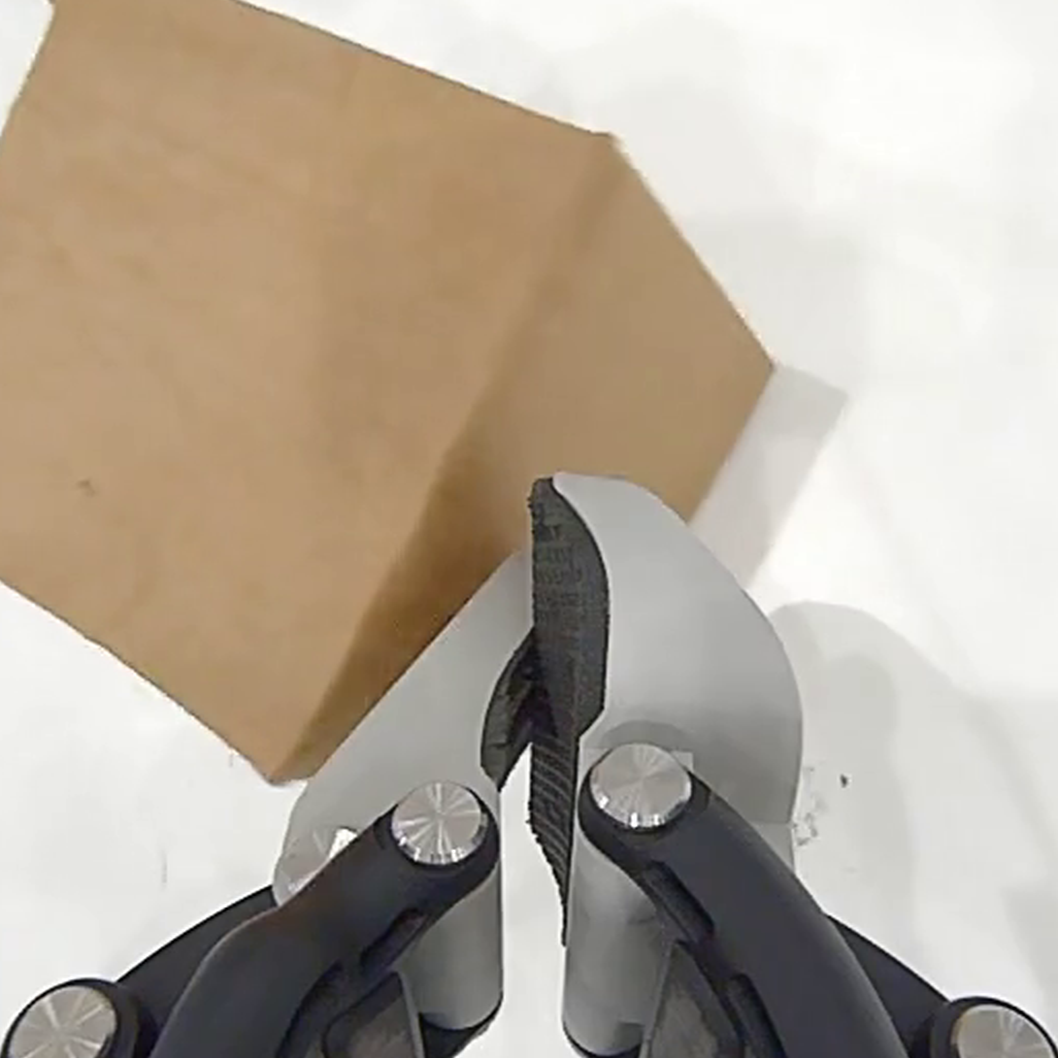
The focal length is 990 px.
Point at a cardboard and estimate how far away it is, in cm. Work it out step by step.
Location: (267, 326)
Edge pixels: (173, 697), (453, 84)
Size in the image = sqrt((453 - 173)**2 + (697 - 84)**2) = 674 px
Physical size ~ 7.9 cm
Distance from the camera = focal length * physical size / size in the image = 990 * 7.9 / 674 = 11.6 cm
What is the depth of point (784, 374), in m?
0.179
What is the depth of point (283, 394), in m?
0.117
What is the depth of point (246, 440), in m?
0.119
